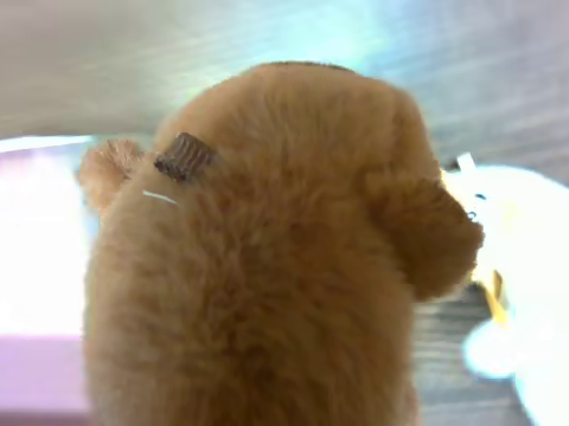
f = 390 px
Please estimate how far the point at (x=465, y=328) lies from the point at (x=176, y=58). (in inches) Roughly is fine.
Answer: 10
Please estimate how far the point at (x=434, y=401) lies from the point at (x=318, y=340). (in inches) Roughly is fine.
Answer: 9
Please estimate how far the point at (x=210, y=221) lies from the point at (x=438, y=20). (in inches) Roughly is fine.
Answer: 8
